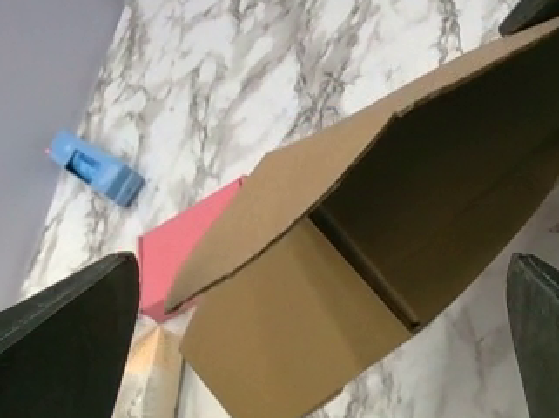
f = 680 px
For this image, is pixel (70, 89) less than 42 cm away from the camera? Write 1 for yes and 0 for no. 0
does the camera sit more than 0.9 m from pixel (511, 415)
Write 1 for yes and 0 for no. 0
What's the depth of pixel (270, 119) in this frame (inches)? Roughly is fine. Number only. 26
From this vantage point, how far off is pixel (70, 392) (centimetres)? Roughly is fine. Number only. 12
